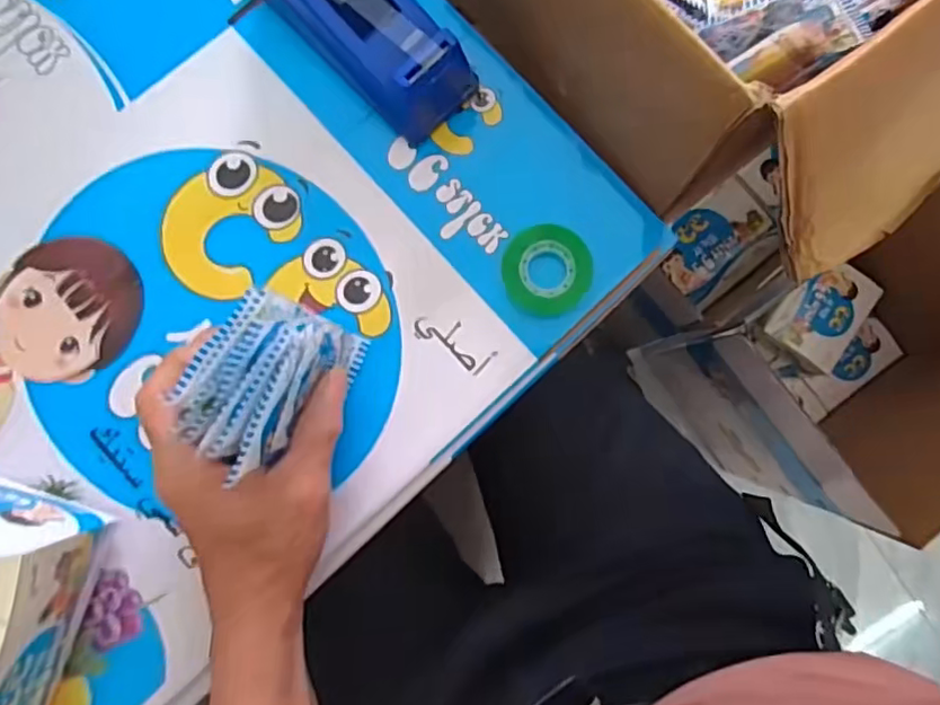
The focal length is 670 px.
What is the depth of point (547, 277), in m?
0.406
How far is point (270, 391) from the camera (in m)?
0.331
